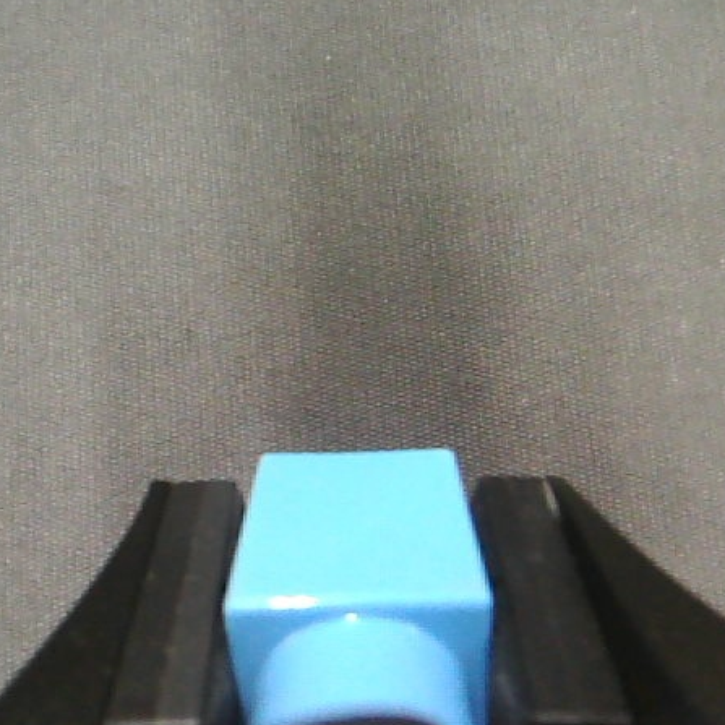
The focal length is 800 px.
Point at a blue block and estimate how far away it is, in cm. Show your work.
Position in the image: (359, 599)
Opposite edges: (227, 593), (489, 593)
Size in pixels = 489 - 227 = 262 px
True size ≈ 2.6 cm
Distance from the camera = focal length × true size / size in pixels = 800 × 2.6 / 262 = 7.9 cm
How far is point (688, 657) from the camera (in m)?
0.068
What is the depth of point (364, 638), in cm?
7.8
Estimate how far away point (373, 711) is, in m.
0.071
